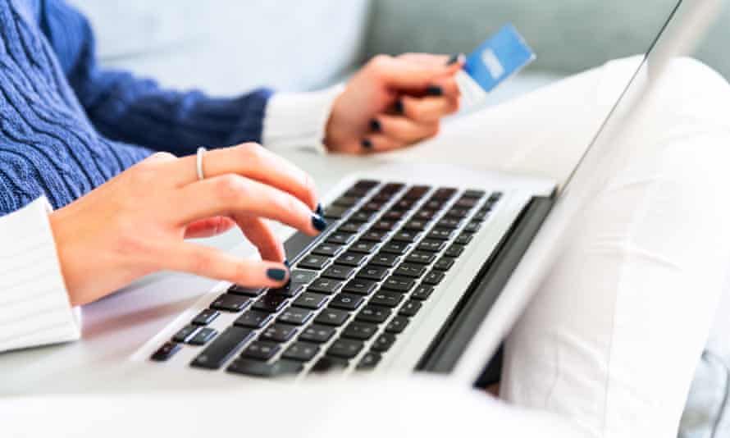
Out of the blue credit card and the laptop keyboard, which one is the farther away? Use a full sentence. -> Given the blue credit card and the laptop keyboard, the farther one from the lens is the blue credit card.
how far is it the blue credit card at column 499, row 58 to the laptop keyboard at column 344, row 284
In centimetres, please. Use a full sentence. -> Measured point to point, the blue credit card at column 499, row 58 and the laptop keyboard at column 344, row 284 are 34.5 centimeters apart.
